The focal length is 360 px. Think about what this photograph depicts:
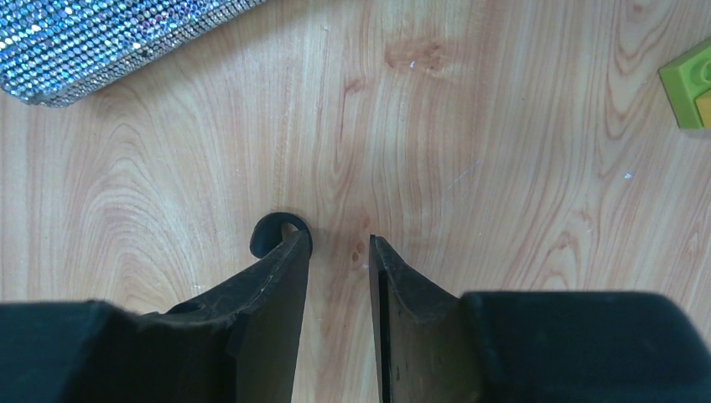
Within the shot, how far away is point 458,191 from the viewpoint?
0.166m

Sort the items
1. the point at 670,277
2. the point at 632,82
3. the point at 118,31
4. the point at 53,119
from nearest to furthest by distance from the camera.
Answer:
the point at 118,31 → the point at 53,119 → the point at 632,82 → the point at 670,277

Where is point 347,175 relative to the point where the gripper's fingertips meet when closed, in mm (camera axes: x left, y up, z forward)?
(-4, 28, 10)

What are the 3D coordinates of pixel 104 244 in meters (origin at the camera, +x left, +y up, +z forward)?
(0.108, -0.020, 0.155)

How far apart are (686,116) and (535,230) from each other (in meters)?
0.084

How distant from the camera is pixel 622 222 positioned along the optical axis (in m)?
0.178

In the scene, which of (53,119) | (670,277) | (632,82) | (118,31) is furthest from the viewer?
(670,277)

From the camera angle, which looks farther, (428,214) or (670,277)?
(670,277)

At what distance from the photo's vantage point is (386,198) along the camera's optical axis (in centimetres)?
16.3

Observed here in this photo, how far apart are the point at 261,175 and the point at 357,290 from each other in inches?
2.76

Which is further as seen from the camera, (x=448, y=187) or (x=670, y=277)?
(x=670, y=277)

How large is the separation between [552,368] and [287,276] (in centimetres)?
8.3

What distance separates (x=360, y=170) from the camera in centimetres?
16.0

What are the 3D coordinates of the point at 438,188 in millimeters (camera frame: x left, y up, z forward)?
(-40, 5, 165)

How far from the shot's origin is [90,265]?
0.513ft

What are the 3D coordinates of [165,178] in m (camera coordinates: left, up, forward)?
(0.079, 0.009, 0.152)

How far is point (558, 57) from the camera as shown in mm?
158

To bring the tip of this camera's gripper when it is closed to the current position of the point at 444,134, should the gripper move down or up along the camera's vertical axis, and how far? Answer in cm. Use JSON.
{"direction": "up", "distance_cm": 4.7}

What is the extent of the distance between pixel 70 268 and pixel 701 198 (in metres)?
0.302

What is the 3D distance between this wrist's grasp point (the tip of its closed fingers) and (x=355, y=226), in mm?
18

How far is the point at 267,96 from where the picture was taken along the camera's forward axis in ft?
0.490

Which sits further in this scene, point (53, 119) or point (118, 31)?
point (53, 119)

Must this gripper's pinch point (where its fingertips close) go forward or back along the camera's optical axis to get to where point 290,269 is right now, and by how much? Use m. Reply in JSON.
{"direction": "back", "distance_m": 0.039}

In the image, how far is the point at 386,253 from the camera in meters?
0.117

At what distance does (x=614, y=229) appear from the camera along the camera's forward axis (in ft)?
0.585

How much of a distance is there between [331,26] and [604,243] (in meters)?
0.168

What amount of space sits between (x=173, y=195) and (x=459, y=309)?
0.147 metres
